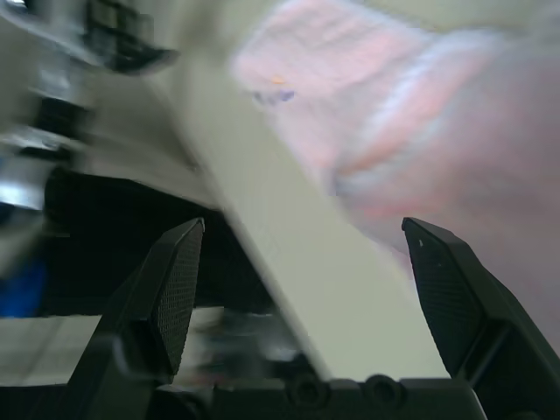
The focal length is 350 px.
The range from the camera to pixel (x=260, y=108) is 38.1 centimeters.
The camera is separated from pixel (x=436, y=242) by 10.3 centimeters.
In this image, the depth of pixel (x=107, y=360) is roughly 6.8 centimeters.
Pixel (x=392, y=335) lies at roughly 23.1 centimeters from the camera.
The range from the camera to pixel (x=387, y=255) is 23.7 centimeters.
